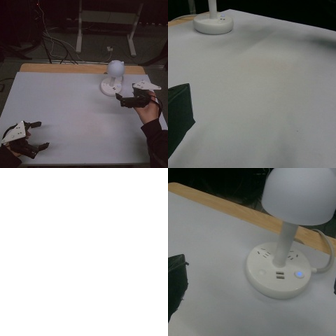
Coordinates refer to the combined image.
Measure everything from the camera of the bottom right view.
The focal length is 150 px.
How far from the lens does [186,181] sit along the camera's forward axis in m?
1.417

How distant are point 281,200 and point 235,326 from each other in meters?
0.183

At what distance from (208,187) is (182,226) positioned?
1364 millimetres

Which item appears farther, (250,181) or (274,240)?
(250,181)

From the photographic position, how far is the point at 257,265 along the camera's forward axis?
269 mm

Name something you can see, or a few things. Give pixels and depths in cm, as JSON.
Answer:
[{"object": "lit blue button", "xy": [299, 273], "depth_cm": 26.2}, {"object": "shade", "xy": [303, 192], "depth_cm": 15.4}]

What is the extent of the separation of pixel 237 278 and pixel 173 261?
21.1 cm

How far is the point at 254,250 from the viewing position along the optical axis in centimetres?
29.3

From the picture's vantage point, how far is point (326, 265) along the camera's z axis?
0.324m

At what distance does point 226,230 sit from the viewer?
376mm

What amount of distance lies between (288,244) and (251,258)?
0.076 meters

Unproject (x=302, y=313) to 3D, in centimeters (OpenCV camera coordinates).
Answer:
(8.0, 9.8, 24.5)

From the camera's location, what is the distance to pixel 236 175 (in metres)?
1.539

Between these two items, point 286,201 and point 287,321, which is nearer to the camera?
point 286,201

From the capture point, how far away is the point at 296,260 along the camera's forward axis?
0.284 metres

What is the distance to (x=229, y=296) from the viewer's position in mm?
254

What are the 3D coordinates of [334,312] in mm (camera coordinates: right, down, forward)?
(134, 98, 252)

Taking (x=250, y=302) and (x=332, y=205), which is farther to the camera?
(x=250, y=302)
